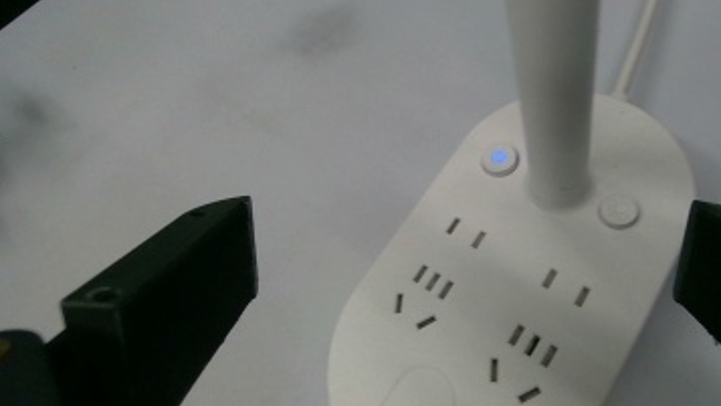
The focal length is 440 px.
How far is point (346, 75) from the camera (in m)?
0.292
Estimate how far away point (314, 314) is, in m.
0.213
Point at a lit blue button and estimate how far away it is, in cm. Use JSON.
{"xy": [499, 160], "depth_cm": 18.8}
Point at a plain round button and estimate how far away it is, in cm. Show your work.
Pixel: (619, 211)
Edges: (619, 194), (619, 229)
Span in pixels = 229 - 194 = 35 px
Actual span ~ 1.3 cm
Distance = focal length * actual span / span in pixels = 440 * 1.3 / 35 = 16.3 cm
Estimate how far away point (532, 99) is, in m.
0.122
